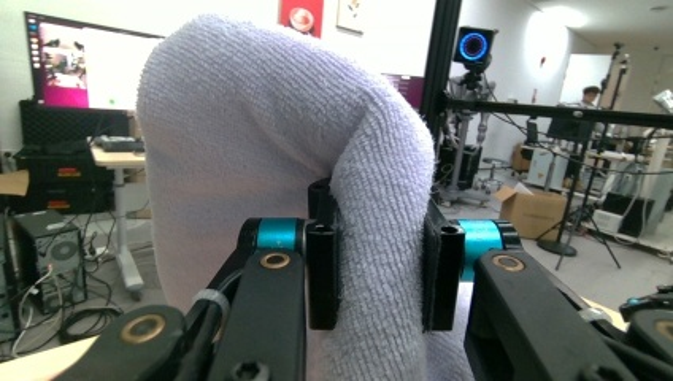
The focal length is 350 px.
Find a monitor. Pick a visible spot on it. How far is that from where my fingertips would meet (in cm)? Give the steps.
Where the fingertips would meet: at (366, 213), depth ≈ 11.4 cm
Monitor: at (88, 56), depth ≈ 146.3 cm
Forward = object depth - fingertip depth = 146.3 - 11.4 = 134.9 cm
Right of the fingertips ≈ -107.5 cm
Down from the fingertips ≈ -58.2 cm
Total distance = √(forward² + right² + down²) = √(134.9² + (-107.5)² + (-58.2)²) = 182.0 cm
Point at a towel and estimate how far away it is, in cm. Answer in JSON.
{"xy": [283, 121], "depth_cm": 9.0}
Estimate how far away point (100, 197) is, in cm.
241.8
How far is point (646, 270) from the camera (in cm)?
245.6
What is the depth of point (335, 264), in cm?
7.7
